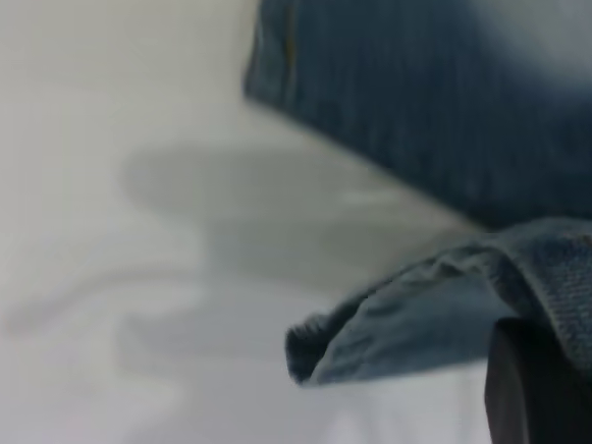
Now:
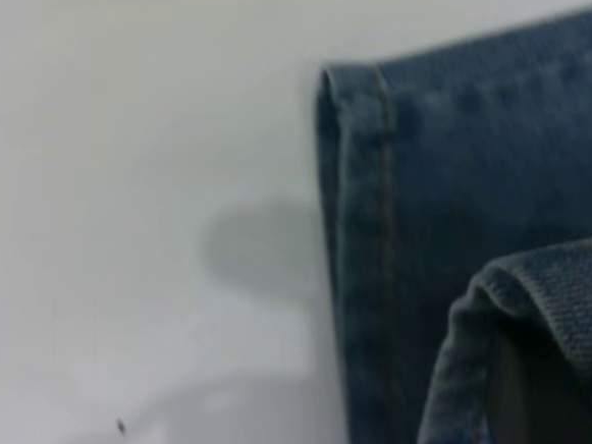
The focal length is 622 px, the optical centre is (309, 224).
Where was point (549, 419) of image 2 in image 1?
on the gripper
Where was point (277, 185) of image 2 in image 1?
out of view
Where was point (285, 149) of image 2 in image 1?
out of view
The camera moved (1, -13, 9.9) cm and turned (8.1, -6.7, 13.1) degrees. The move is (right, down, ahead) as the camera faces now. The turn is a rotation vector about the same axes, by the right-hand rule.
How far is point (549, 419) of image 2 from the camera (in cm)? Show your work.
In image 1: it moves with the camera, so can't triangulate
Depth ≈ 9.0 cm
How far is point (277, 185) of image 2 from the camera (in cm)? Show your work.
In image 1: out of view, so can't triangulate
Depth ≈ 19.2 cm
